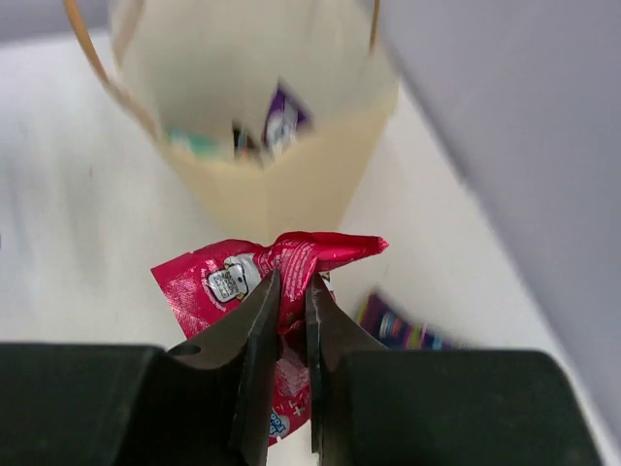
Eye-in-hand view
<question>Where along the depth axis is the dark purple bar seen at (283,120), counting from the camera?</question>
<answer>approximately 43cm</answer>
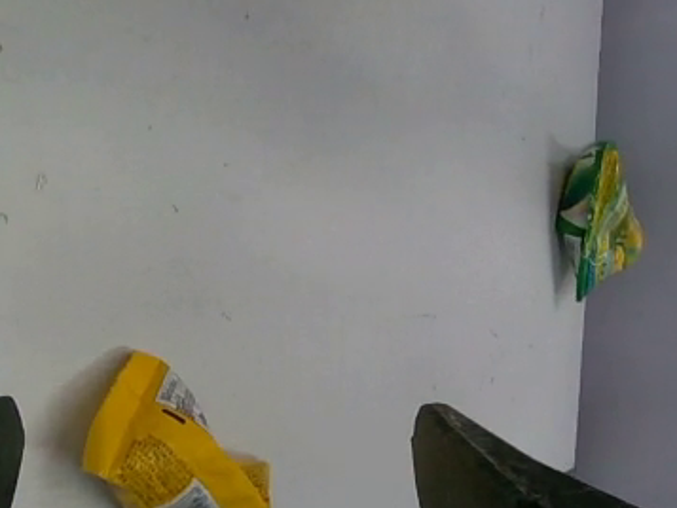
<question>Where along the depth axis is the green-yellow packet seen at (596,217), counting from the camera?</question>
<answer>approximately 67cm</answer>
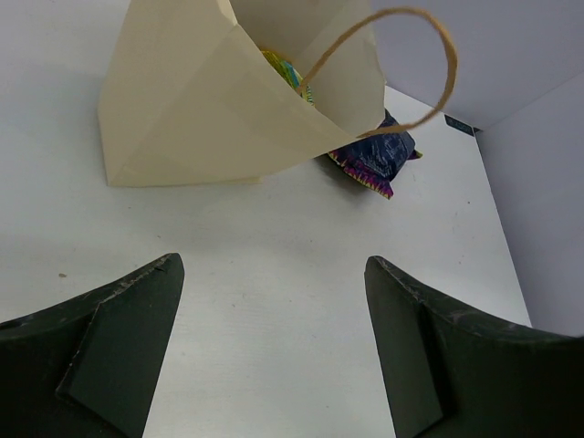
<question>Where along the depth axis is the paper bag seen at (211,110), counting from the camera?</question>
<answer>approximately 28cm</answer>
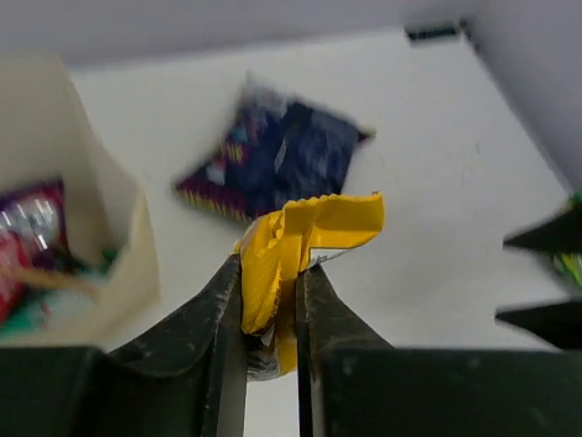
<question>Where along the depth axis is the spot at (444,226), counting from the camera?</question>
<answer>approximately 64cm</answer>
